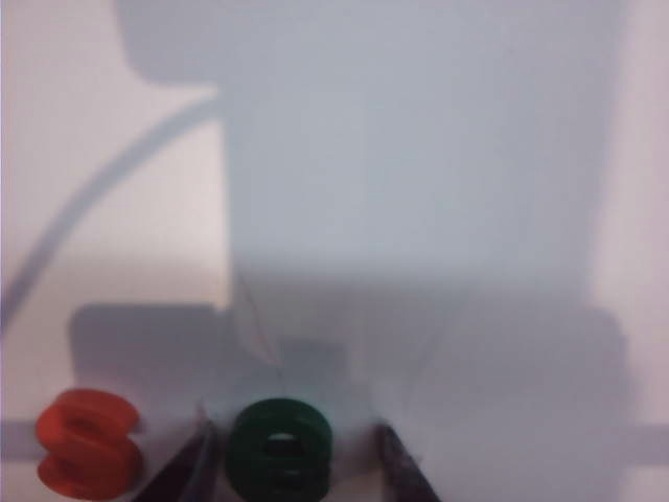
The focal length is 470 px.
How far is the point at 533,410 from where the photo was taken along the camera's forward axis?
0.334 feet

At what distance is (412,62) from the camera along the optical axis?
8.3 cm

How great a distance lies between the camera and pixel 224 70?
0.08m

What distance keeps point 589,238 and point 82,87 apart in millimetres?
97

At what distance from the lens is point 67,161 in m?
0.09

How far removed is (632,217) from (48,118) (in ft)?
0.36

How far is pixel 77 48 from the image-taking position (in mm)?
82

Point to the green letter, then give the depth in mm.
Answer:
(278, 446), 99 mm

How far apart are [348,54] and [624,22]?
4.8 cm

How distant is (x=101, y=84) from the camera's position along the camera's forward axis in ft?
0.28

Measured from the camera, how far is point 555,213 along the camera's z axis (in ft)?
0.30

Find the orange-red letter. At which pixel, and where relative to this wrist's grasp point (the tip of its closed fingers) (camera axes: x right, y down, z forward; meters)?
(89, 443), offset (-0.042, 0.002, 0.001)

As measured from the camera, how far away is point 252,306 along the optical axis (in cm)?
9.5

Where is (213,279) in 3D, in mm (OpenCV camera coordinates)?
(-25, 6, 94)

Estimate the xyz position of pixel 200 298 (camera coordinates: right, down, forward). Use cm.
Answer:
(-2.8, 1.0, 9.5)

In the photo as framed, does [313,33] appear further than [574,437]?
No

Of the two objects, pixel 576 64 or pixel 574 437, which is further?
pixel 574 437

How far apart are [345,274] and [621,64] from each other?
0.202 feet
